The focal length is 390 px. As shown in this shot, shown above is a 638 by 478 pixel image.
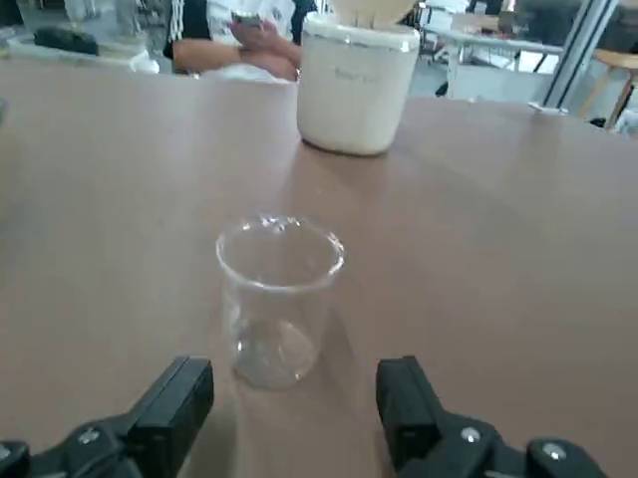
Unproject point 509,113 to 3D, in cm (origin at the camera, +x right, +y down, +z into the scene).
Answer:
(36.7, -25.5, 74.9)

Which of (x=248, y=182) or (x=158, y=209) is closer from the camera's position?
(x=158, y=209)

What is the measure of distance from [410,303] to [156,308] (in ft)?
0.537

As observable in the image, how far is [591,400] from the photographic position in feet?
0.706

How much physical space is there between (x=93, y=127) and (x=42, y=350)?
1.080 ft

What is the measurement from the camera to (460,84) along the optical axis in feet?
7.814

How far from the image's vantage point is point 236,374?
20.1 cm

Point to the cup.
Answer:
(277, 300)

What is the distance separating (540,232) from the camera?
369 millimetres

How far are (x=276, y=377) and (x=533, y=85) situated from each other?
281.4 cm

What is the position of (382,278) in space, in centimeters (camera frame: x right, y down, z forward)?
(4.4, 2.6, 28.2)

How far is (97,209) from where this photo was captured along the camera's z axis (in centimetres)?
30.9

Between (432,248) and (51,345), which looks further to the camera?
(432,248)

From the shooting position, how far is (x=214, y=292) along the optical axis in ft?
0.817

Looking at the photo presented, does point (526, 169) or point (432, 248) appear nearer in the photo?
point (432, 248)

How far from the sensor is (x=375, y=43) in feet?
1.254

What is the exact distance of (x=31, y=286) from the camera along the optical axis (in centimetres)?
23.3

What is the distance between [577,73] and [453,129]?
1.257ft
